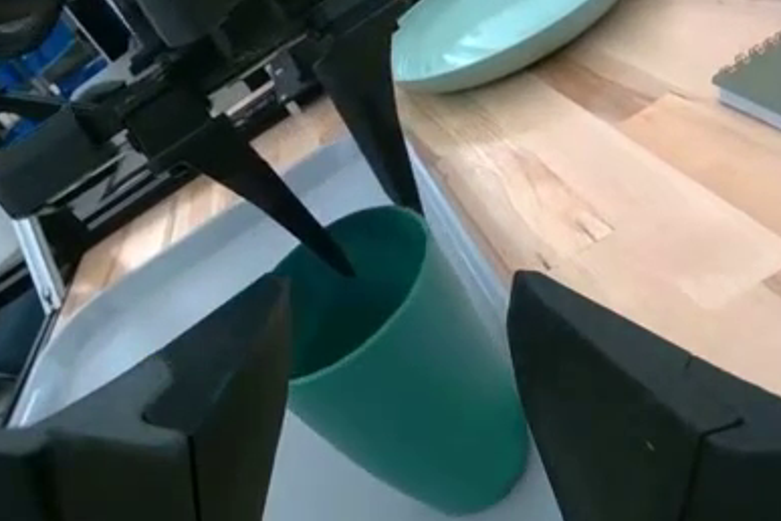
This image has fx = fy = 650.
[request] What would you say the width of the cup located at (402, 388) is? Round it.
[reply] 7cm.
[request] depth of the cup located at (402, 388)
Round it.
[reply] 21cm.
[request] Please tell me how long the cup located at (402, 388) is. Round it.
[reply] 11cm.
